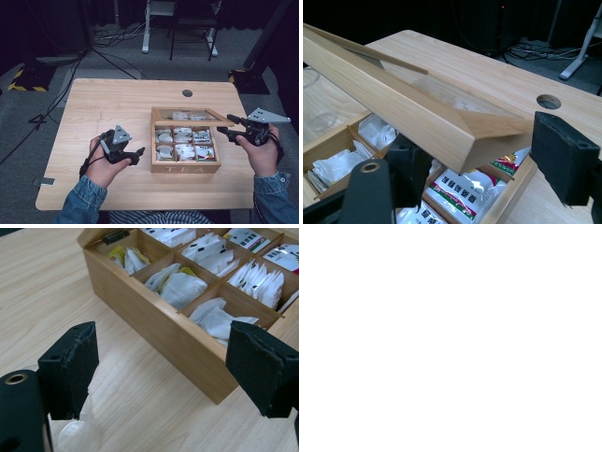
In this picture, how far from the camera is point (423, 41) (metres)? About 0.628m
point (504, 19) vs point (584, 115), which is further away Point (504, 19)
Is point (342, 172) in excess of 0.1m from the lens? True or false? True
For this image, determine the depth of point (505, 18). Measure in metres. About 1.644m
